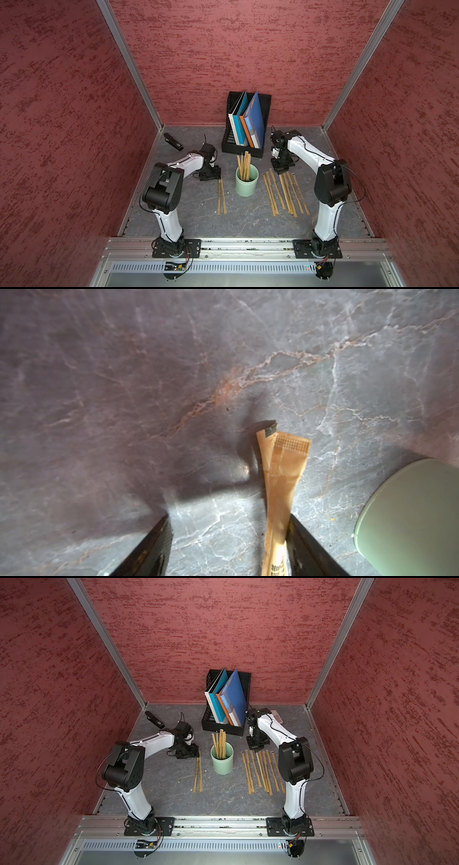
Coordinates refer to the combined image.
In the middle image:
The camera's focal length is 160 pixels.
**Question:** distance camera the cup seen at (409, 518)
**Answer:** about 11.1 cm

